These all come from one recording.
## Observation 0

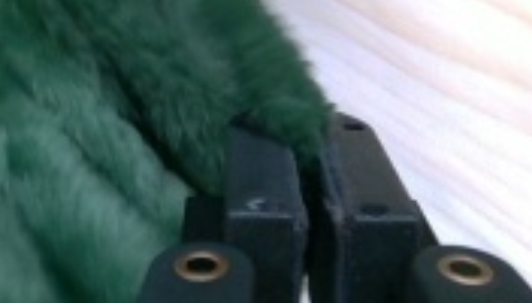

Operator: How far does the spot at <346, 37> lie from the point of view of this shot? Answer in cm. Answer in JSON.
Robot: {"estimate_cm": 18.3}
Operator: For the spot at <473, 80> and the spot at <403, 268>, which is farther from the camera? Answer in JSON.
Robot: {"estimate": "spot at <473, 80>"}
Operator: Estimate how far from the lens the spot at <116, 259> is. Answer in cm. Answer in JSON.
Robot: {"estimate_cm": 12.8}
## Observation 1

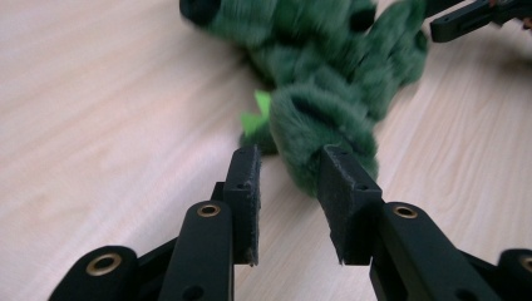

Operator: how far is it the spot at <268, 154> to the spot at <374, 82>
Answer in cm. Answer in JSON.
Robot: {"estimate_cm": 8.6}
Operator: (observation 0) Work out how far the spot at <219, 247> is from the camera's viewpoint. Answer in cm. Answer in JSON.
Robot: {"estimate_cm": 7.4}
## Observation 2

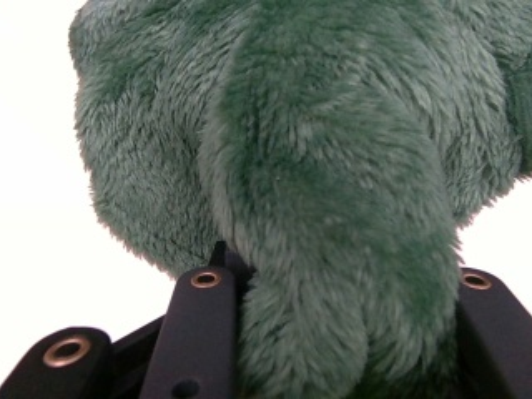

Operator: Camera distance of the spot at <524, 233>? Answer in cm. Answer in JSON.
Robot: {"estimate_cm": 21.4}
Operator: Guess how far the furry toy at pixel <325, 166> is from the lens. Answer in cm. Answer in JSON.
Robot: {"estimate_cm": 6.9}
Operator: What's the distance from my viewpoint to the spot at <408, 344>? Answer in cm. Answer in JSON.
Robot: {"estimate_cm": 6.3}
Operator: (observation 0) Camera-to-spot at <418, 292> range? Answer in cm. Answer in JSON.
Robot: {"estimate_cm": 7.0}
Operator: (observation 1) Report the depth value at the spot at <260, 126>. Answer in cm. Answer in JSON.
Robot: {"estimate_cm": 17.2}
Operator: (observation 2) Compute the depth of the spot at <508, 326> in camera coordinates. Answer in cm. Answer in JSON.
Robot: {"estimate_cm": 6.0}
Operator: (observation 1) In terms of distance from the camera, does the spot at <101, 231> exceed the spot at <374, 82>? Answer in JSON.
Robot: {"estimate": false}
